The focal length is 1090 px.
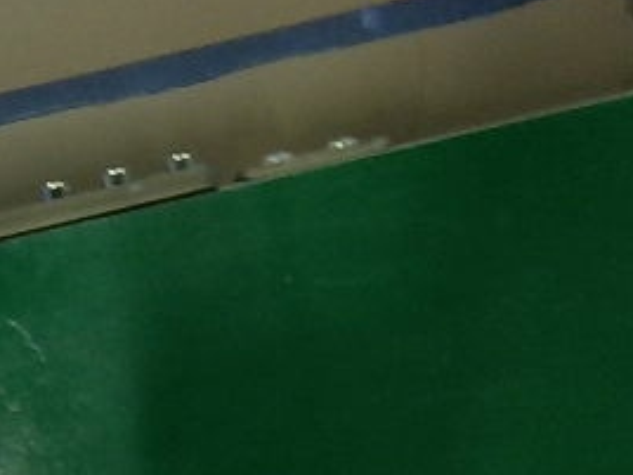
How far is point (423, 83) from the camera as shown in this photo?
311 mm

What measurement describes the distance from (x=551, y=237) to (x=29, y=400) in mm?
117

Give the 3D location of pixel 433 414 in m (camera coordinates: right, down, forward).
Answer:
(0.025, 0.038, 0.238)

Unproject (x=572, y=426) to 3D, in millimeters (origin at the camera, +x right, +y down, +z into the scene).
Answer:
(55, 41, 241)

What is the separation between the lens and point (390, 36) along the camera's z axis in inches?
12.23

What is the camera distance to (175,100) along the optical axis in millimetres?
303

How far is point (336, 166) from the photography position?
0.770 ft

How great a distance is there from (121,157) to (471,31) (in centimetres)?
10.2

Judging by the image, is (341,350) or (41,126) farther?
(41,126)

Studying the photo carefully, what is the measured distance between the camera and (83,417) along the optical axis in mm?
229

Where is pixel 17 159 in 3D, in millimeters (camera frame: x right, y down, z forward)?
(-82, -22, 298)

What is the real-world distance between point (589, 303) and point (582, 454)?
3.3 cm

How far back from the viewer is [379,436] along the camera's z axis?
0.237 metres

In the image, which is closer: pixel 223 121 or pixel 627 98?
pixel 627 98

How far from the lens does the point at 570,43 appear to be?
31.6cm

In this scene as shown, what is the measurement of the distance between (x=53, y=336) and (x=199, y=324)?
3.1cm

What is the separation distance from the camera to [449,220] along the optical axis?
23.8cm

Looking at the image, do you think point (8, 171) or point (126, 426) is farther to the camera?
point (8, 171)

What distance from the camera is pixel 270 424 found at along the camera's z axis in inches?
9.22

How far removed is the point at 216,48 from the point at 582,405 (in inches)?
5.43

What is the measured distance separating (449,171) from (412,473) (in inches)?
2.57
